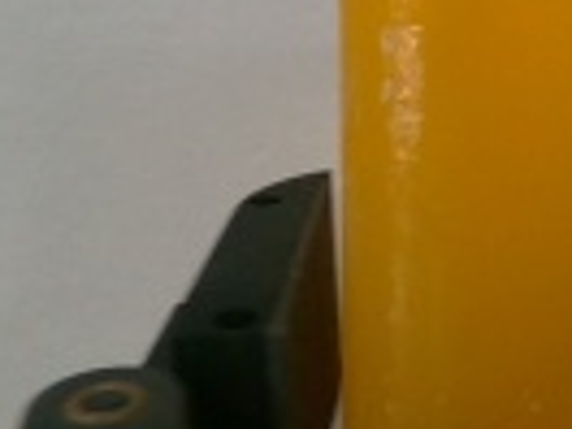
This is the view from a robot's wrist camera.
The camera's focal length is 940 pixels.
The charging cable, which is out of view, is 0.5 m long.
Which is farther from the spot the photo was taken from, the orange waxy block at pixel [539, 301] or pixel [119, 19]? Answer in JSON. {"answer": "pixel [119, 19]"}
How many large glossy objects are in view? There is one large glossy object.
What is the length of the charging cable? 0.5 m
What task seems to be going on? Gripping or approaching an object
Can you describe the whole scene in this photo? A large, glossy yellow-orange object fills the right side of the view. To its left is a dark gripper finger with holes in it, set against a plain pale grey background. The image is somewhat blurry.
